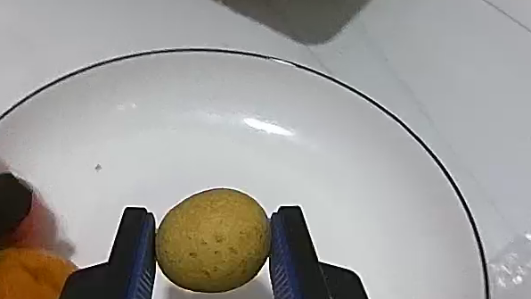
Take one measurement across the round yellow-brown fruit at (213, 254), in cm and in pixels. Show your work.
Actual size ~ 2.3 cm
Endpoints: (210, 189), (215, 293)
Size in pixels = sqrt((215 - 210)**2 + (293 - 189)**2) = 104 px
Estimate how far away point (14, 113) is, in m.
0.19
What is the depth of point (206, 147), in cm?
21.5
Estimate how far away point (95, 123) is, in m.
0.21
